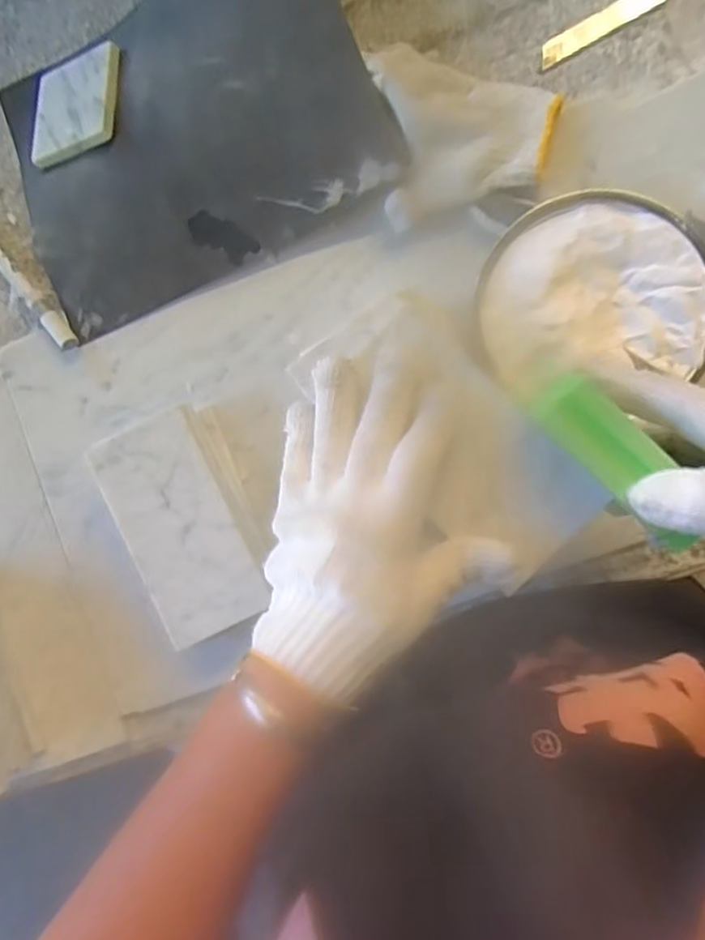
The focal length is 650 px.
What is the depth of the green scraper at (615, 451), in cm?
30.0
